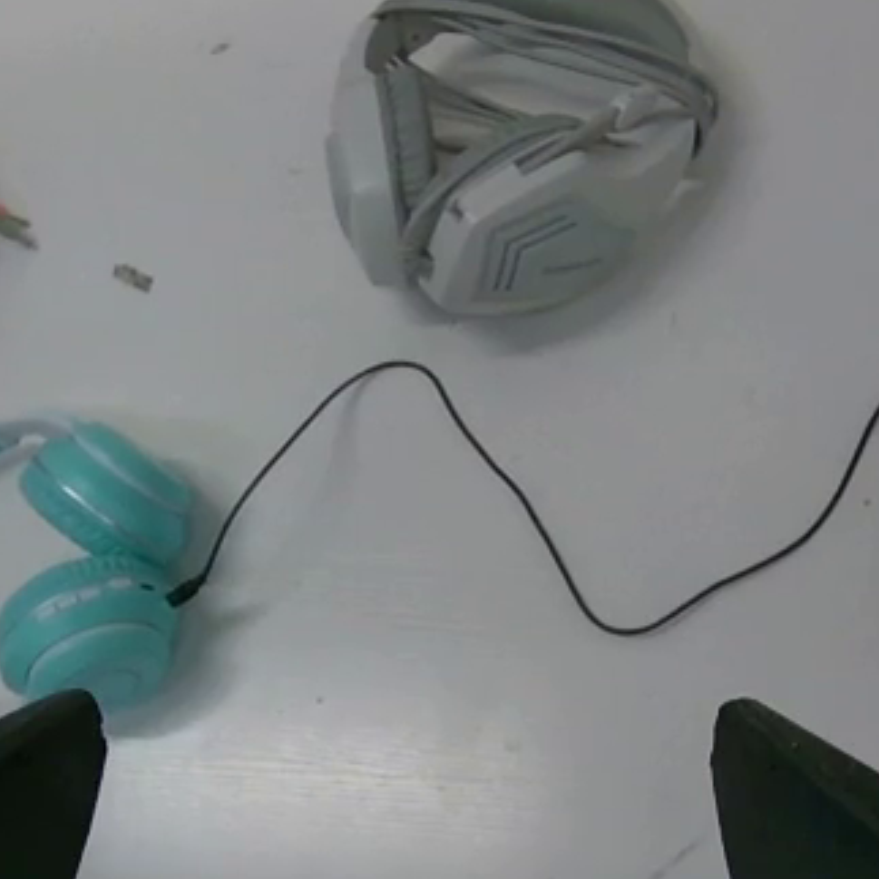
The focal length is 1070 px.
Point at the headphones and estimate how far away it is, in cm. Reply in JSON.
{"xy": [523, 221], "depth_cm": 48.0}
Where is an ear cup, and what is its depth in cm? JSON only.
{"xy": [88, 629], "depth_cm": 49.1}
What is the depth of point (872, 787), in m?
0.11
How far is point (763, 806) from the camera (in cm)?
12.6
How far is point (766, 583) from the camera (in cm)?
49.2
